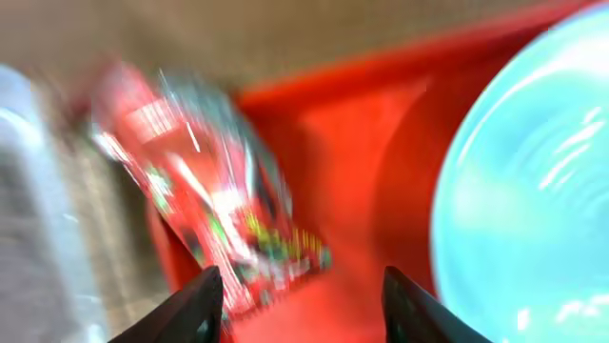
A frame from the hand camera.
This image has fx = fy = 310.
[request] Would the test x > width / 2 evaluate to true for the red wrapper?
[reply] no
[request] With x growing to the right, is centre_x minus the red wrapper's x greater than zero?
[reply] yes
